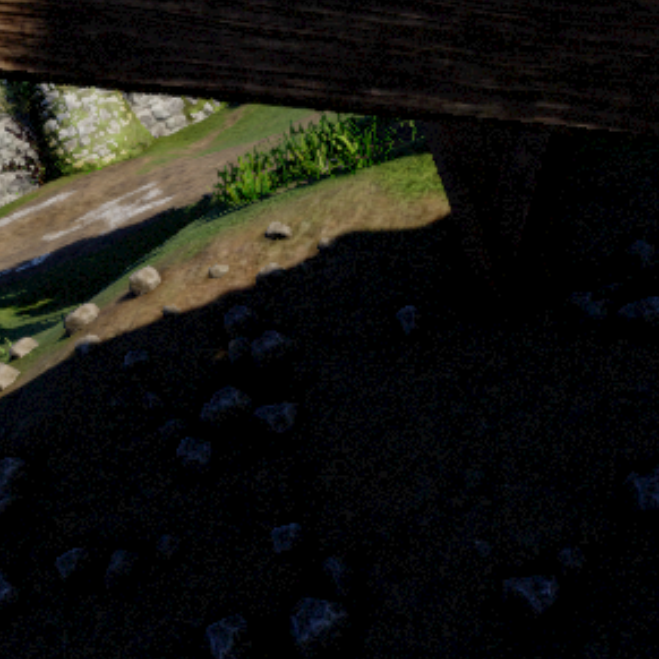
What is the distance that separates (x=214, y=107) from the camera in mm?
26498

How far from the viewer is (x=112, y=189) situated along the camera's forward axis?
20641mm

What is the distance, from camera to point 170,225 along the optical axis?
47.9 feet

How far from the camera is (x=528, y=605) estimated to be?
327 cm

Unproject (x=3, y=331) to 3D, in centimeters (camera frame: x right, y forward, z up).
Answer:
(-497, 1084, -7)

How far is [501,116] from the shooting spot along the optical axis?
1165 mm

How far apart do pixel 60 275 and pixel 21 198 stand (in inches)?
451

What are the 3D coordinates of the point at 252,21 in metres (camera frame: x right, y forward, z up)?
(-0.11, 1.04, 0.42)

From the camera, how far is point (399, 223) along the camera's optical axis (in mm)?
5887

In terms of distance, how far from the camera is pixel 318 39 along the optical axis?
41.9 inches

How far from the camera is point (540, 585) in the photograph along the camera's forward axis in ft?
10.8

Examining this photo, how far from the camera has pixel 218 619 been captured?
3833 millimetres

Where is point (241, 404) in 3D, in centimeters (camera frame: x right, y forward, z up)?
(-62, 493, -53)

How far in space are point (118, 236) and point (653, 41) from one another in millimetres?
15033
